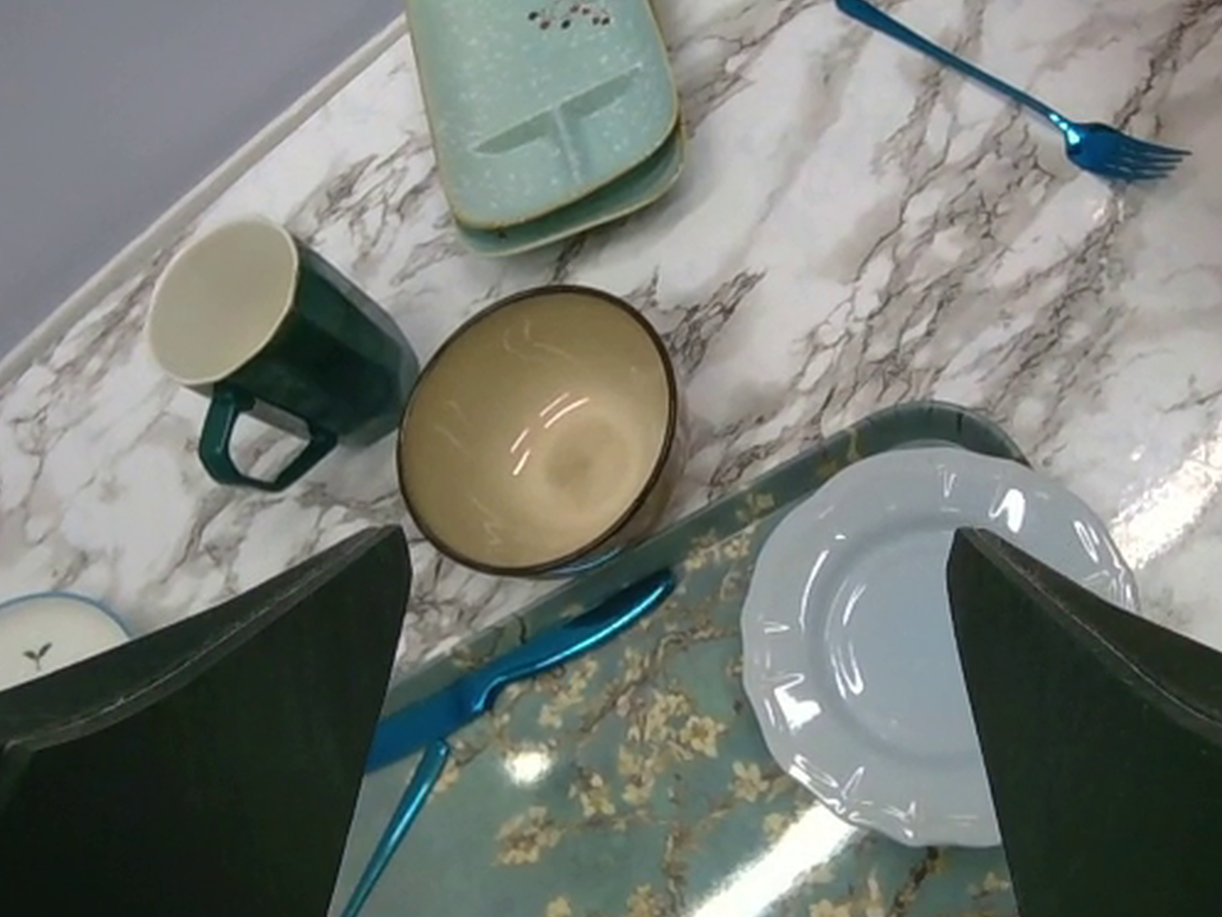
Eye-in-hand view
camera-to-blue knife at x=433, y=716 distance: 43.1cm
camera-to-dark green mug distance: 41.4cm
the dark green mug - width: 8.7cm
